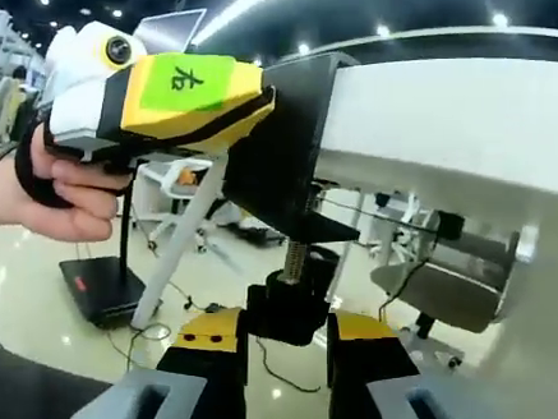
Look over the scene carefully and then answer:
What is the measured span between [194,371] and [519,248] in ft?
4.115

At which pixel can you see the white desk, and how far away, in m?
[484, 143], 0.037 m

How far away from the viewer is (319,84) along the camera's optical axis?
0.067 metres

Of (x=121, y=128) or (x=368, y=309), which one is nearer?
(x=121, y=128)

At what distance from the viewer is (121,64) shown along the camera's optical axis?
0.135 metres

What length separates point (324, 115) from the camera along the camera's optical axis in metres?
0.068

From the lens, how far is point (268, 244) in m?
2.267

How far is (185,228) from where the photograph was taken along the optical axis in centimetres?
76.1

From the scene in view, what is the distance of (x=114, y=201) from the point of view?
0.156m

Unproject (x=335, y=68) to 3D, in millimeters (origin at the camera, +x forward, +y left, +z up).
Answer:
(65, -15, 38)

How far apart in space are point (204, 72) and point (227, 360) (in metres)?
0.089

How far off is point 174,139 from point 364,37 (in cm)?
408.3

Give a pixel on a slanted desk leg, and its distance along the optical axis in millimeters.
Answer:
[171, 251], 778 millimeters

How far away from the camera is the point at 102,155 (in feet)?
0.391

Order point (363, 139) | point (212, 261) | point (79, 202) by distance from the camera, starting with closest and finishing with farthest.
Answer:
point (363, 139) < point (79, 202) < point (212, 261)

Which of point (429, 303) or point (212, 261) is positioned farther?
point (212, 261)

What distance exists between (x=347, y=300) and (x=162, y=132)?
1648 mm

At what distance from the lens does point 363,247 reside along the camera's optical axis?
9.712 ft

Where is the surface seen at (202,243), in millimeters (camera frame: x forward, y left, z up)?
(1815, 530, -241)

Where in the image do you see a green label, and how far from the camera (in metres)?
[185, 82], 0.071 metres

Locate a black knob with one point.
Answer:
(287, 305)

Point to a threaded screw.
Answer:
(291,257)

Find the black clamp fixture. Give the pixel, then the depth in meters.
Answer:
(284,148), 0.078 meters
